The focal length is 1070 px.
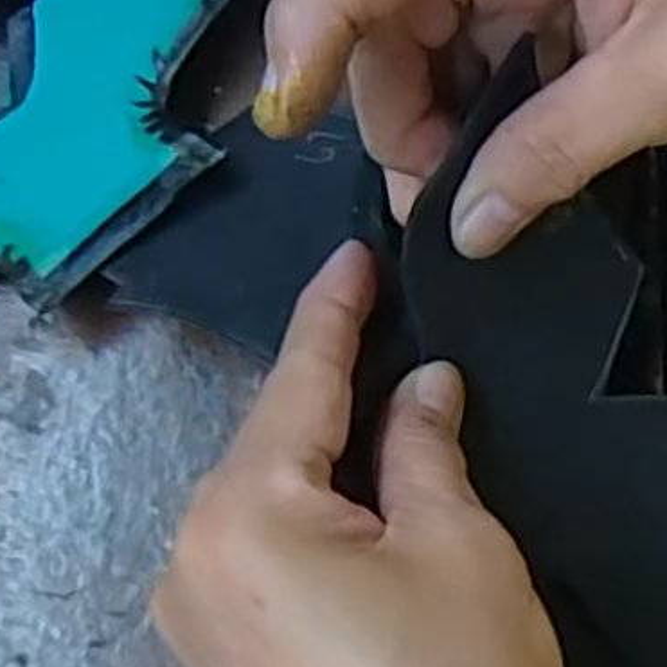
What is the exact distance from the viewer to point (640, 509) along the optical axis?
0.272 m

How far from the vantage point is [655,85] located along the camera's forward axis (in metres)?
0.218

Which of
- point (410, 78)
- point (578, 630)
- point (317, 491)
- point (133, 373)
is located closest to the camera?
point (317, 491)

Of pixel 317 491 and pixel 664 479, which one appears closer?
pixel 317 491

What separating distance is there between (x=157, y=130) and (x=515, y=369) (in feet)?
0.379

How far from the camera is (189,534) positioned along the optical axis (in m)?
0.203

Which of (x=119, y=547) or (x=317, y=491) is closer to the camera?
(x=317, y=491)

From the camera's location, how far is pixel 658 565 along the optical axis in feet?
0.889

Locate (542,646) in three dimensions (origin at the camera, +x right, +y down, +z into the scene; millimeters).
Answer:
(38, 58, 194)

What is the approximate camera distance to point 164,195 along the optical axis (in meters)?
0.285

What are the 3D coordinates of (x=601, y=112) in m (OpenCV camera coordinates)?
(0.056, -0.046, 0.224)

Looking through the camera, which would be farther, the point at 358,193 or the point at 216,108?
the point at 216,108

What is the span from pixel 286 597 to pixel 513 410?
95mm

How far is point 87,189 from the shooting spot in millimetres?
294

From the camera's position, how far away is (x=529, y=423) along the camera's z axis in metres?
0.265

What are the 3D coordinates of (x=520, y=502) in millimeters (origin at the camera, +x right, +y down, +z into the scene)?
(46, 42, 263)

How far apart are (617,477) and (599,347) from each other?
0.034 meters

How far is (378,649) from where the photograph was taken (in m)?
0.183

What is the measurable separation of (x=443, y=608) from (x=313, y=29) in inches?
4.24

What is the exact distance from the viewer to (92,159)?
0.978 ft

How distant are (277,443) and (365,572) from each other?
0.103 ft

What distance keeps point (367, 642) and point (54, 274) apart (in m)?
0.145

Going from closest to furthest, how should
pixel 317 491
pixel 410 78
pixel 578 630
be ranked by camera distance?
pixel 317 491
pixel 410 78
pixel 578 630
